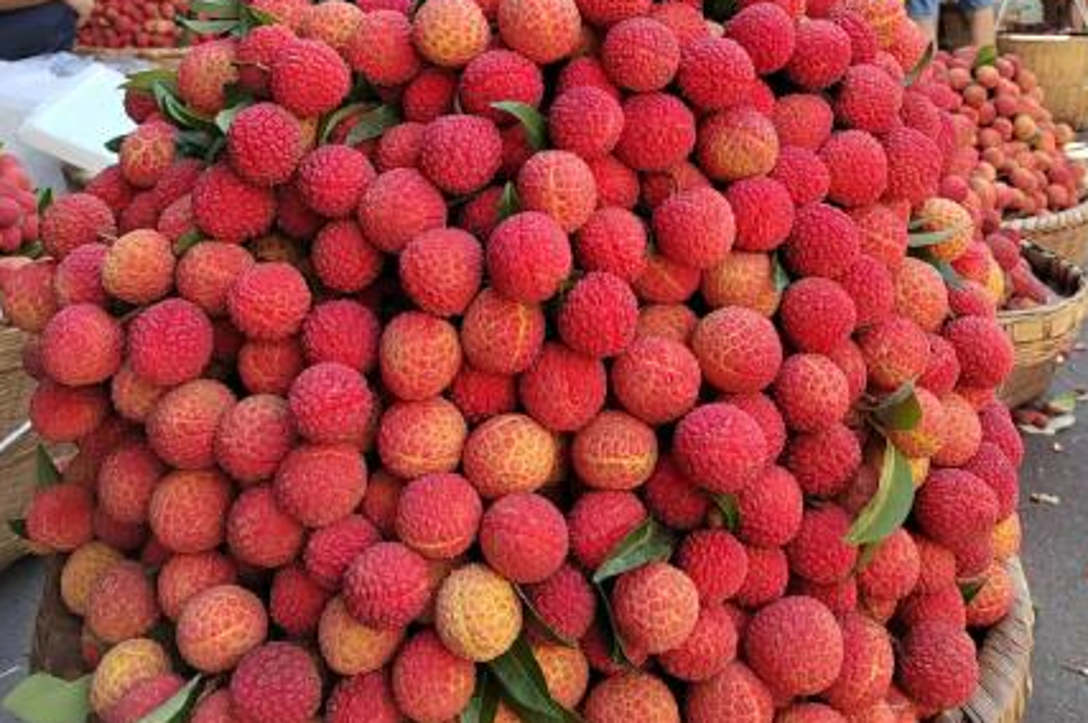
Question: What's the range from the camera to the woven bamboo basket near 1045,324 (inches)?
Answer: 129.1in

